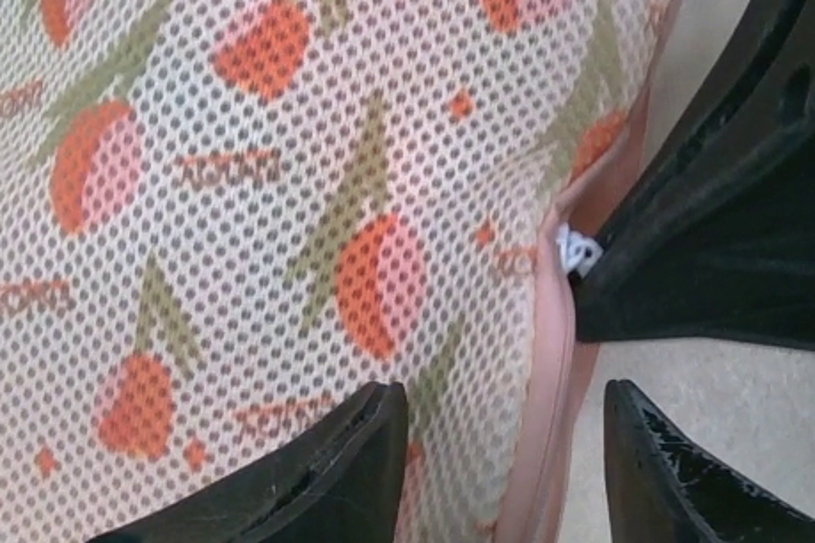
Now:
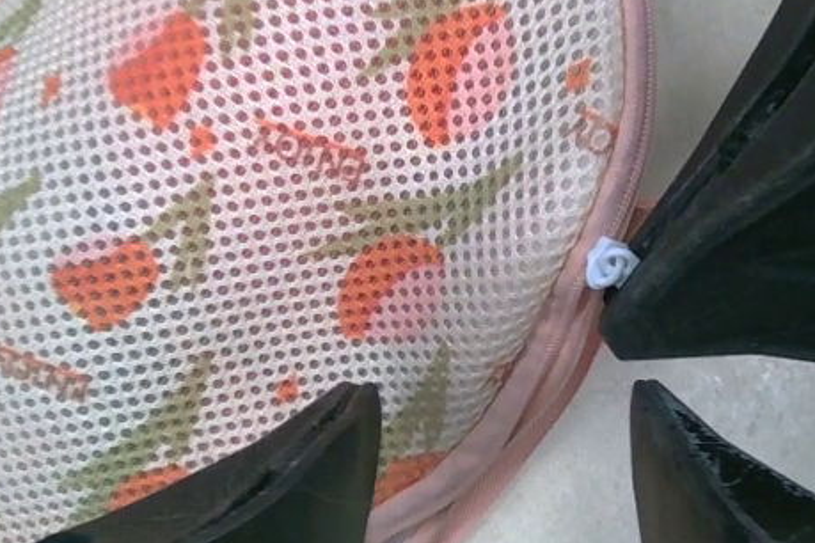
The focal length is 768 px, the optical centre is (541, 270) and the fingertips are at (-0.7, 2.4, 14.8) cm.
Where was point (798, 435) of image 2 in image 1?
[772, 449]
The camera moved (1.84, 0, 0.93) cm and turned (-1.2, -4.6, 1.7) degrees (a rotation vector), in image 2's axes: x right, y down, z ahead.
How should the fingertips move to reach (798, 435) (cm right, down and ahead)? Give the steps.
Same point in image 1: (772, 449)
Lens distortion: small
Without the rotation = (772, 449) rotated by (1.2, 4.6, -1.7) degrees = (845, 429)
Parallax in x = 845 − 798 = 47 px
Pixels from centre = 845 − 541 = 304 px
Depth = (focal length × move right − pixels from centre × move ahead) ÷ parallax = (768 × 1.84 − 304 × 0.93) ÷ 47 = (1413.12 − 282.72) ÷ 47 = 1130.4 ÷ 47 = 24.1 cm
Right of the camera = (x − centre x) × depth ÷ focal length = (798 − 541) × 24.1 ÷ 768 = 8.1 cm
Down from the camera = (y − centre y) × depth ÷ focal length = (435 − 270) × 24.1 ÷ 768 = 5.2 cm
Offset = (right, down, depth) − fingertips = (8.1, 5.2, 24.1) − (-0.7, 2.4, 14.8) = (8.8, 2.8, 9.3) cm
Between the fingers? no
